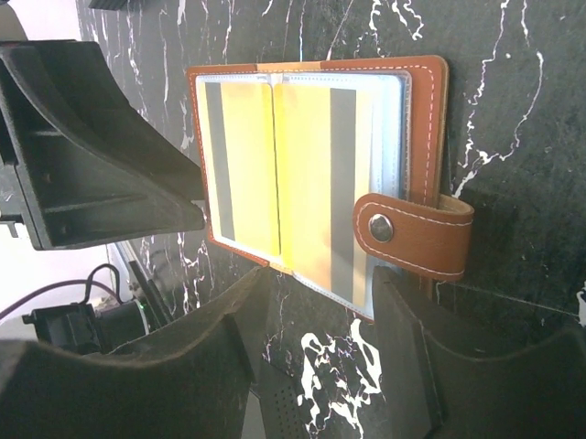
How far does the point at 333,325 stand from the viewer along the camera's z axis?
19.6 centimetres

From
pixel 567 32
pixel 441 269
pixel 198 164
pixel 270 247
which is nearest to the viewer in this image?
pixel 567 32

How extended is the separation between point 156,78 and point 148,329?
35.1 cm

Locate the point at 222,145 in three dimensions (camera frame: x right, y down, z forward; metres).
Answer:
(-0.036, -0.038, 0.211)

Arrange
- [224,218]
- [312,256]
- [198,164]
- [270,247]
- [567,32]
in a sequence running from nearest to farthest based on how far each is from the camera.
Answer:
[567,32] < [312,256] < [270,247] < [224,218] < [198,164]

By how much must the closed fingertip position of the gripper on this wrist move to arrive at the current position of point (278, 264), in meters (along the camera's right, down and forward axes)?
(-0.011, 0.004, 0.054)

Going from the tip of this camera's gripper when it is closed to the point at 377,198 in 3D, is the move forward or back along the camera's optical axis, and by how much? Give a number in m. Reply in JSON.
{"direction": "back", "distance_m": 0.027}

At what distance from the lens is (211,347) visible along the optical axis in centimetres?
7.6

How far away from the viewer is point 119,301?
24.80 inches

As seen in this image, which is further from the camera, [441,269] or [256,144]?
[256,144]

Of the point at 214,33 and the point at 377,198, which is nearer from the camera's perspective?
the point at 377,198

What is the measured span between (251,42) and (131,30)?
22.2 centimetres

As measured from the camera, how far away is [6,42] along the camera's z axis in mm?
210

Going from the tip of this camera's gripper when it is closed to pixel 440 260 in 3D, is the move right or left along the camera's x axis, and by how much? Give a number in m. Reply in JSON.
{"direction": "right", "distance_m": 0.038}

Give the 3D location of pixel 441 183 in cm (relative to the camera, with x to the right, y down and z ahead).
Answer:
(4.8, -1.2, 12.5)

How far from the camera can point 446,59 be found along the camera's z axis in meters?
0.114

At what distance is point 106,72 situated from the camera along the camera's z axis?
0.257 m

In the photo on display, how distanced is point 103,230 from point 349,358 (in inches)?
6.03

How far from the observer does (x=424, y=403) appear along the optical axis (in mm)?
70

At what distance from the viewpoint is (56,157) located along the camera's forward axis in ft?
0.703

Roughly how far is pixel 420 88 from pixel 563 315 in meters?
0.076

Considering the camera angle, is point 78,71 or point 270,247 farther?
point 78,71

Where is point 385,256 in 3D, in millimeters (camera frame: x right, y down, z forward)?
(30, 12, 126)

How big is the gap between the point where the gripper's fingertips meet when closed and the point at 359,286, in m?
0.024

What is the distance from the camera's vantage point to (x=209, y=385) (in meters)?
0.072

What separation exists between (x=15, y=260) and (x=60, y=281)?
0.094 m

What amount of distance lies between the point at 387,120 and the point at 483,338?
0.075 m
